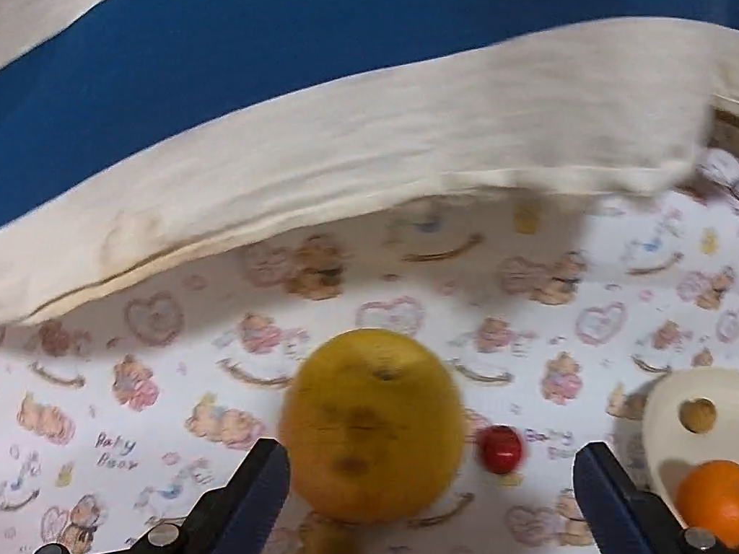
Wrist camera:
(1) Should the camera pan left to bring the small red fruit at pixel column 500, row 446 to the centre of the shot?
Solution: no
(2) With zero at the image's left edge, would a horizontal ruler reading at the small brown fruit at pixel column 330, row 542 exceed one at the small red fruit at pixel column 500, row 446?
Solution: no
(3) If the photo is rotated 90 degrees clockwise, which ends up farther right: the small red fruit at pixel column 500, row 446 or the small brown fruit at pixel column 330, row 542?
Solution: the small red fruit
